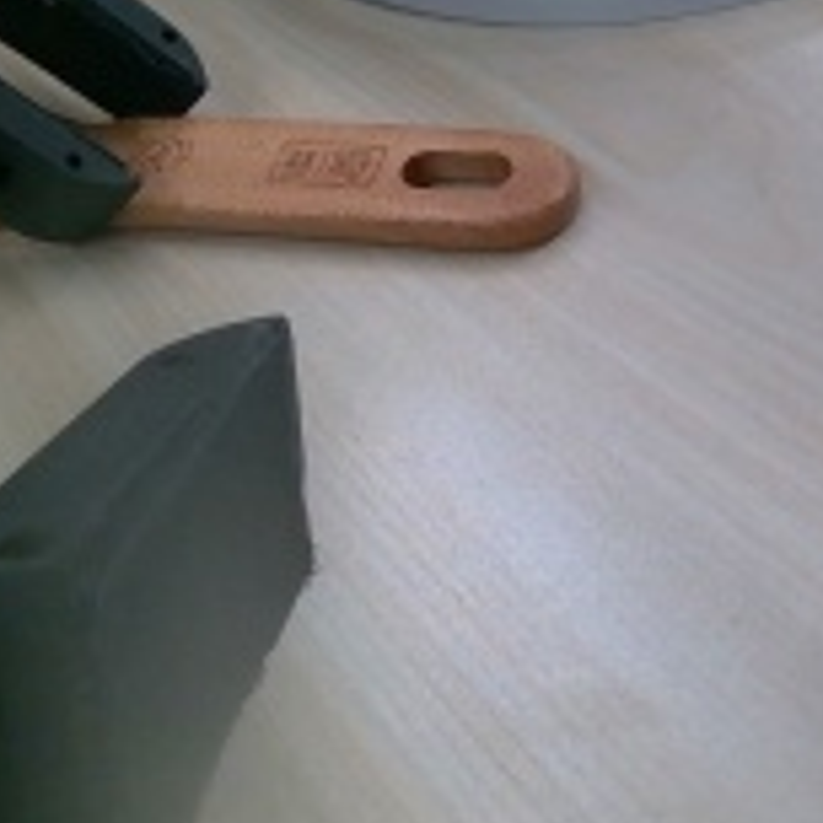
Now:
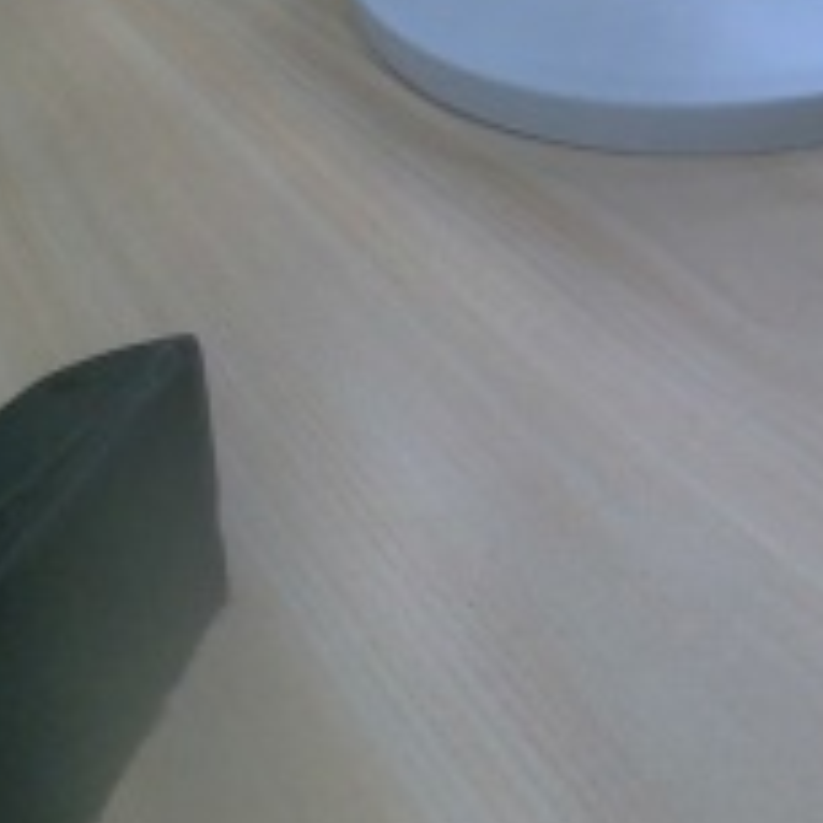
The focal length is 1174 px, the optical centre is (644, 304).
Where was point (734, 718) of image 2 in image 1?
[607, 527]
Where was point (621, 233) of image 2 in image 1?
[506, 100]
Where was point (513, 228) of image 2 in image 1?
[401, 99]
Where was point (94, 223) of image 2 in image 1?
out of view
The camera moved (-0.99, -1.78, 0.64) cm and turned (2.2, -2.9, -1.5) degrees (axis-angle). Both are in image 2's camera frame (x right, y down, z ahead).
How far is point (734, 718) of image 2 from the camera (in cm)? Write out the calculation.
In image 1: (607, 527)
Lens distortion: small
Corrected for the turn = (607, 527) rotated by (-2.2, 2.9, 1.5) degrees = (660, 574)
Parallax in y = 574 - 718 = -144 px
Pixels from centre = 574 - 304 = 270 px
Depth = (focal length * move down - pixels from centre * move ahead) / parallax = (1174 * (-1.78) - 270 * 0.64) / (-144) = (-2089.72 - 172.8) / (-144) = -2262.52 / (-144) = 15.7 cm
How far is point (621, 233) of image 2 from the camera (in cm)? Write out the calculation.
In image 1: (506, 100)
Lens distortion: small
Corrected for the turn = (506, 100) rotated by (-2.2, 2.9, 1.5) degrees = (571, 144)
Parallax in y = 144 - 233 = -89 px
Pixels from centre = 144 - 304 = -160 px
Depth = (focal length * move down - pixels from centre * move ahead) / parallax = (1174 * (-1.78) - (-160) * 0.64) / (-89) = (-2089.72 - (-102.4)) / (-89) = -1987.32 / (-89) = 22.3 cm
